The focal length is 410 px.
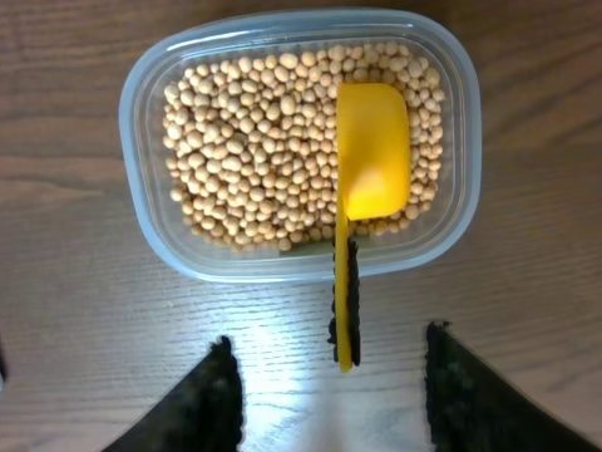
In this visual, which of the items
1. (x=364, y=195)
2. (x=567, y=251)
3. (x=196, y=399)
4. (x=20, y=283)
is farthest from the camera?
(x=20, y=283)

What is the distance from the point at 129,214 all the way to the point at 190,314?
80 mm

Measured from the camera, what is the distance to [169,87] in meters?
0.19

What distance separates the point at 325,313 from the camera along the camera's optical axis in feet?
0.94

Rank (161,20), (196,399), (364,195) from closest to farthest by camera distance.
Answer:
(196,399) → (364,195) → (161,20)

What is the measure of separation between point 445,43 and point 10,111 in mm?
255

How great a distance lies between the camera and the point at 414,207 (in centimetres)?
20.9

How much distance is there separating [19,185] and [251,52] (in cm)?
18.7

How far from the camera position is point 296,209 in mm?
206

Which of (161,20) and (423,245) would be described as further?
(161,20)

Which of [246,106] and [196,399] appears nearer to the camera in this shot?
[196,399]

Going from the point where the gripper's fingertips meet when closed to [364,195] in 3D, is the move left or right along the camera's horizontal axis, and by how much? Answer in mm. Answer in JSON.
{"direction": "right", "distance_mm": 25}

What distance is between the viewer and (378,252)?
0.20 meters

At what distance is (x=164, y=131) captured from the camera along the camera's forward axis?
0.20 m

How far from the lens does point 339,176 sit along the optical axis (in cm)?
18.3

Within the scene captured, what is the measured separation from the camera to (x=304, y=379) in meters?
0.30

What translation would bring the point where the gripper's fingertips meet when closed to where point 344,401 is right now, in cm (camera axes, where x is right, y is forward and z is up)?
(2.9, 20.7, -9.6)

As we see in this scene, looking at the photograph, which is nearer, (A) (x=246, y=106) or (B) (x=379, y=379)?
(A) (x=246, y=106)

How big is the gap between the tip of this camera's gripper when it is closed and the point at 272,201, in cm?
12.0

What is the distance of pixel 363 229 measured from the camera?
8.50 inches

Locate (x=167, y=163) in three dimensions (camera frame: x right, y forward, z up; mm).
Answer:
(-64, 200, 30)

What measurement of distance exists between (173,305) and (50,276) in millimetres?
85

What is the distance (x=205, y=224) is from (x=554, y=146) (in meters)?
0.22

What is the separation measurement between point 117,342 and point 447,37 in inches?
11.15

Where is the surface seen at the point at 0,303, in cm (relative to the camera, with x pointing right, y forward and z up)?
(-20.9, 29.1, -5.4)

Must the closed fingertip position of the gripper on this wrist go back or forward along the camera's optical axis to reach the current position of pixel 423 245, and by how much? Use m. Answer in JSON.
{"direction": "forward", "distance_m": 0.100}

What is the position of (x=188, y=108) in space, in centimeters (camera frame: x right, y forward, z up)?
(-5.3, 19.6, 5.6)
